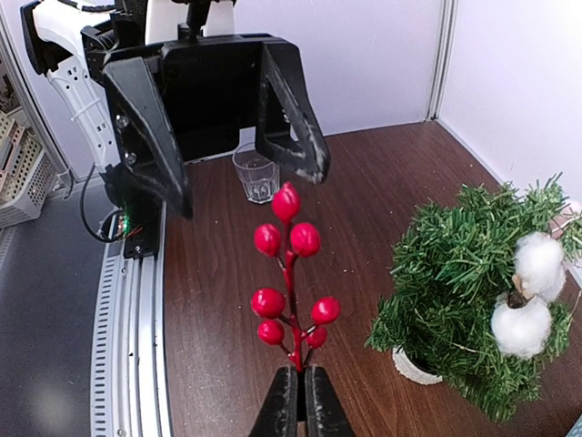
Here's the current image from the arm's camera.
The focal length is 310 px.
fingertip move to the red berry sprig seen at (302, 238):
right by 0.0 cm, up by 4.2 cm and forward by 2.3 cm
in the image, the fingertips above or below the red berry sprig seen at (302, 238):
below
